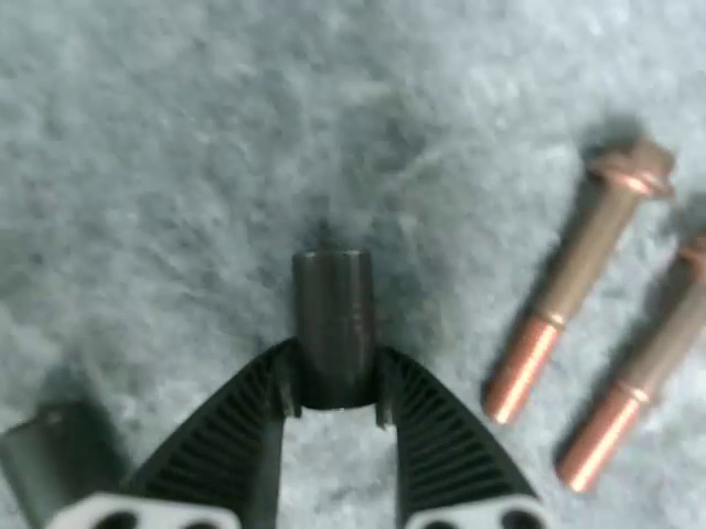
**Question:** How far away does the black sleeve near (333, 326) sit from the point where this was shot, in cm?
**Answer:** 10.9

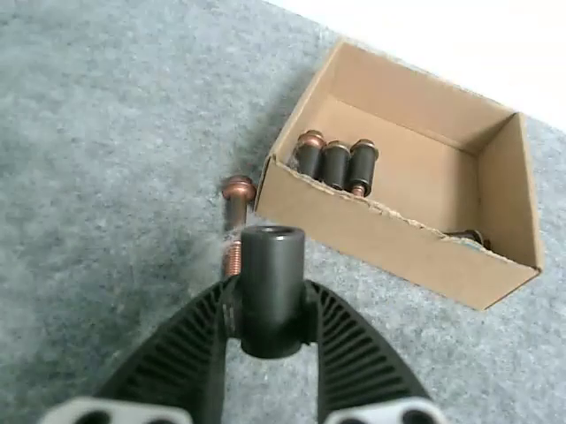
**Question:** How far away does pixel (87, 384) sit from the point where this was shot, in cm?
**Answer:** 16.6

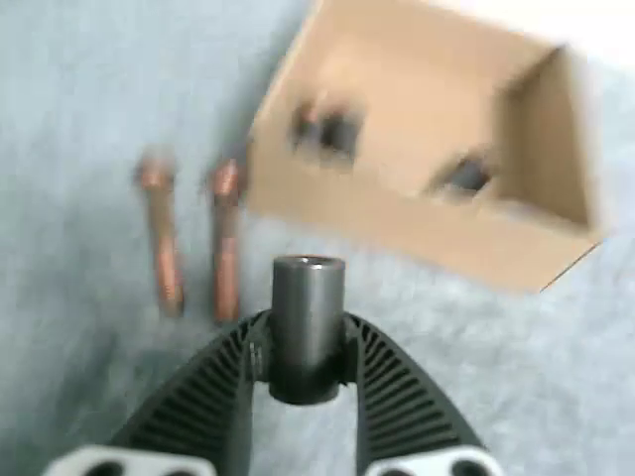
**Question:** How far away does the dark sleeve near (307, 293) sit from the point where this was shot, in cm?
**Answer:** 11.0

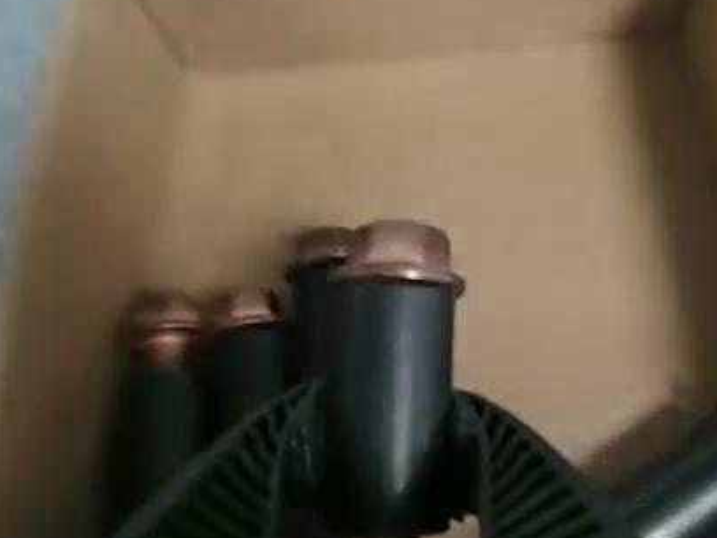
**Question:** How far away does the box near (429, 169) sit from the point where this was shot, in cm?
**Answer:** 20.6

